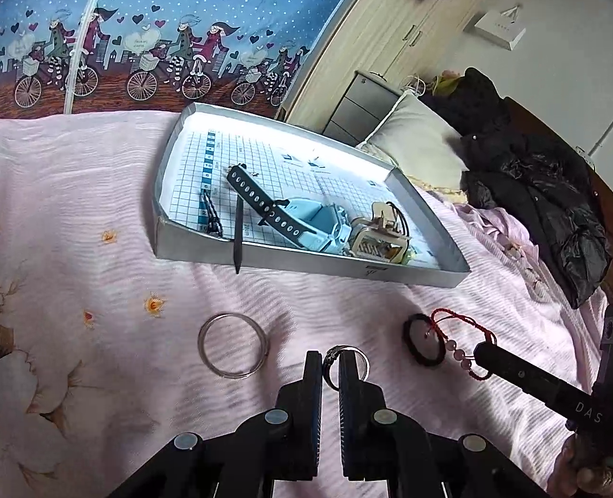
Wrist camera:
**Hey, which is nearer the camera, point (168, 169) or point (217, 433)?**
point (217, 433)

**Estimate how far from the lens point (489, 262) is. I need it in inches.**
about 16.4 inches

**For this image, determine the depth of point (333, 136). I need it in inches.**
about 48.8 inches

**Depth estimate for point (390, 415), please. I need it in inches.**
about 2.8 inches

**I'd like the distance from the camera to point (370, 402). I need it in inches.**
about 3.2 inches

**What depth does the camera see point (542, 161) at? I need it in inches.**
about 28.0 inches

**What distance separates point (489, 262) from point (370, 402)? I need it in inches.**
about 17.3 inches

